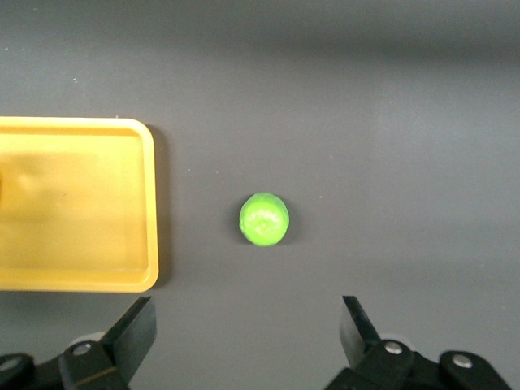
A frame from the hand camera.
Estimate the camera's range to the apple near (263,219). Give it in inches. about 16.8 inches
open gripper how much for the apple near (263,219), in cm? about 7.0 centimetres
